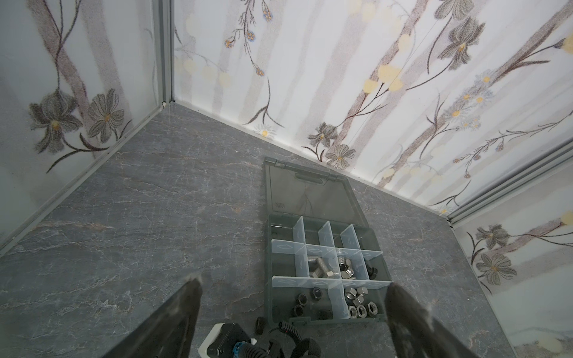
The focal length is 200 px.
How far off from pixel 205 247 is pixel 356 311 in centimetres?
33.3

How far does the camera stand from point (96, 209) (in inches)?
14.00

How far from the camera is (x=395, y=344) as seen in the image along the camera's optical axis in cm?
8.5

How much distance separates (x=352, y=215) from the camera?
0.602 m

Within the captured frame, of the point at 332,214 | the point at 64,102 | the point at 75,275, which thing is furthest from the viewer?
the point at 332,214

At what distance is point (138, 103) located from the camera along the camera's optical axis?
0.522 m

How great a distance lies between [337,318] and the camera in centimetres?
39.0

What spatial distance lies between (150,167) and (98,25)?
0.250 meters

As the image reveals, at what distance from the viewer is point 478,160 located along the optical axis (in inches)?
28.15

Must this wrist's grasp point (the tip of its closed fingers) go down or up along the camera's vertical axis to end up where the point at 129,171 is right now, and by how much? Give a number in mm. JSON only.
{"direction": "up", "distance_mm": 61}

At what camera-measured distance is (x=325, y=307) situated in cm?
41.2

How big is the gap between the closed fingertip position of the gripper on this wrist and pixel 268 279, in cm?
29.4

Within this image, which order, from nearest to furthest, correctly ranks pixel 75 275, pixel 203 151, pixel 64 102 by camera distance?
1. pixel 75 275
2. pixel 64 102
3. pixel 203 151

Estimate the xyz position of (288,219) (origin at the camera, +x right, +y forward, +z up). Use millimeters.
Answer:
(-10, 466, -93)

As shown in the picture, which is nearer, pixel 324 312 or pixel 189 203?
pixel 324 312

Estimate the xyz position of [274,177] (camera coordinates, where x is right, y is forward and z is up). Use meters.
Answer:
(-0.052, 0.568, -0.002)

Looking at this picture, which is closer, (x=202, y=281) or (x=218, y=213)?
(x=202, y=281)

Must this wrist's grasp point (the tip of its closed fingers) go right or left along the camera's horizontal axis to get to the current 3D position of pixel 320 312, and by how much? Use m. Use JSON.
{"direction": "right", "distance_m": 0.055}

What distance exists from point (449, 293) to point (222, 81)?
886 millimetres

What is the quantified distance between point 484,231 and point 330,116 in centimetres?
73.8

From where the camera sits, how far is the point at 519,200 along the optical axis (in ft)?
2.322

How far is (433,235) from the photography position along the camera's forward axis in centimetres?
72.9

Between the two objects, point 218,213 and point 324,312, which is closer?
point 324,312

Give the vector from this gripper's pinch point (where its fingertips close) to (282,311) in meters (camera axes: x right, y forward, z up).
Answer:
(-0.020, 0.282, -0.186)

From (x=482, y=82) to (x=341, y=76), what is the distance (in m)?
0.389

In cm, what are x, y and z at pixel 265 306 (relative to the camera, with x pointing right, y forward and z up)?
(-4.9, 35.5, -21.6)

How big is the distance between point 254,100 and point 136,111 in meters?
0.316
